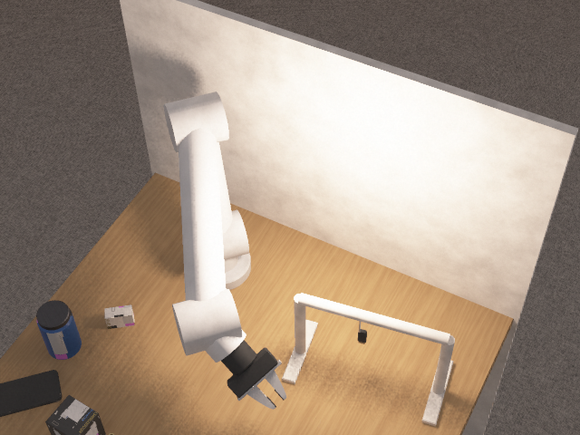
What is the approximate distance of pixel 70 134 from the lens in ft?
11.717

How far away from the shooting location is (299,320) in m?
1.984

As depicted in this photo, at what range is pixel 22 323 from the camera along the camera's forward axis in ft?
9.975

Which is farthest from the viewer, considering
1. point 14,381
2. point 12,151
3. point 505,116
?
point 12,151

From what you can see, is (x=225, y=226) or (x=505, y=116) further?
(x=225, y=226)

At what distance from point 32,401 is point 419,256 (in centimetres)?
90.0

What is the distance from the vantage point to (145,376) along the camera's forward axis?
2.072 meters

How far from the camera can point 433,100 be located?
1797 millimetres

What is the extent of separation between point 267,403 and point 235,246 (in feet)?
1.299

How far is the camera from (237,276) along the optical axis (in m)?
2.194

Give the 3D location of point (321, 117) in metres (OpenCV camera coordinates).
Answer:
(0.065, -0.208, 1.986)

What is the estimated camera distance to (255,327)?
84.54 inches

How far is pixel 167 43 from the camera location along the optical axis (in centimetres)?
205.9

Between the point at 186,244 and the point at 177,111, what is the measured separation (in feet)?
0.911

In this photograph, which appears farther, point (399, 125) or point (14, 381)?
point (14, 381)

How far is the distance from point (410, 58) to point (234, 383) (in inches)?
88.80

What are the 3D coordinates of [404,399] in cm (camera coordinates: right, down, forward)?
(24.3, 38.5, 202.8)

